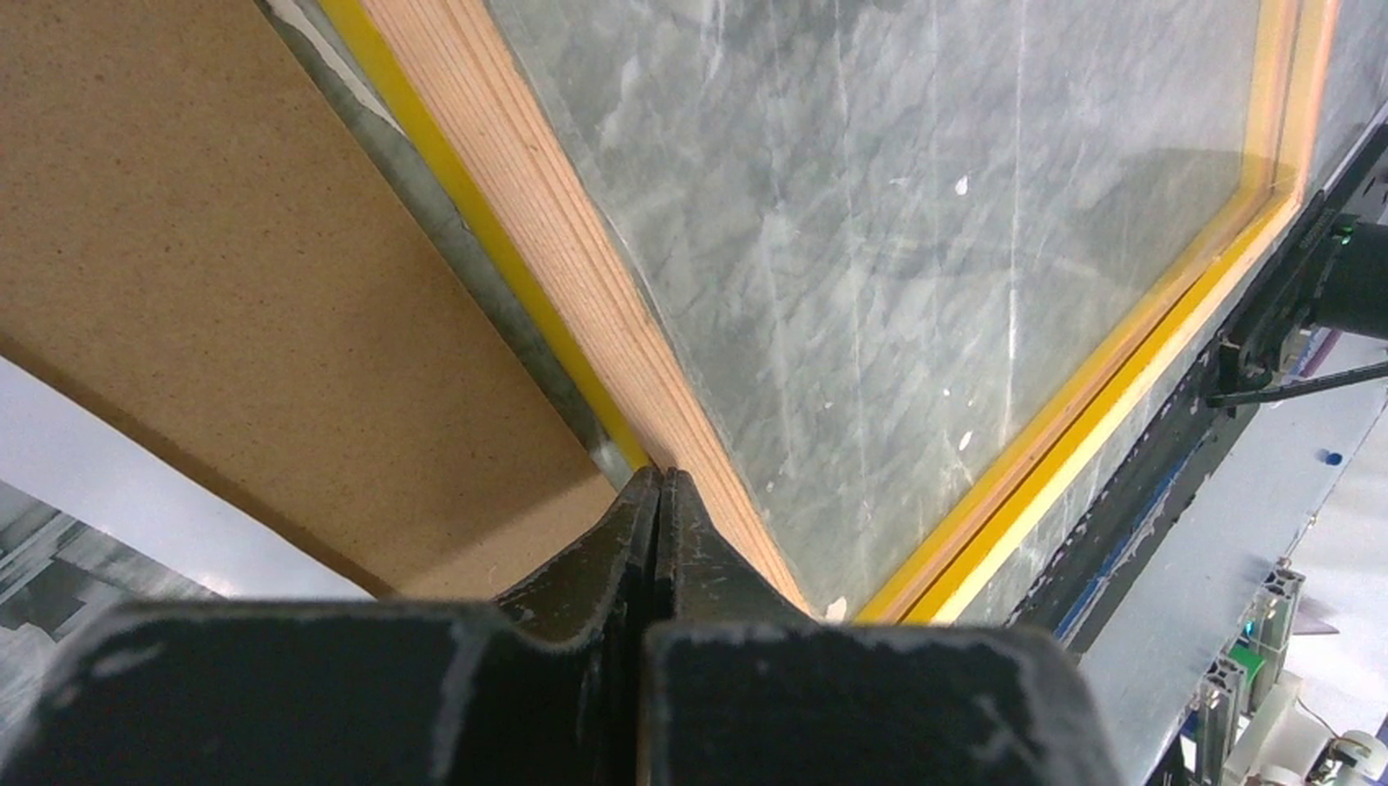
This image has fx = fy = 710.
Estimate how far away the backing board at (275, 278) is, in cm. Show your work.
Real span ≈ 5.4 cm
Edges: (94, 413), (394, 191)
Span in pixels = √((394 - 94)² + (413 - 191)²) = 373 px
Depth = focal length × real span / span in pixels = 710 × 5.4 / 373 = 10.3 cm
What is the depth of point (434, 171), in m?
0.119
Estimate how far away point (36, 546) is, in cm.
10.0
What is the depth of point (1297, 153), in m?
0.341
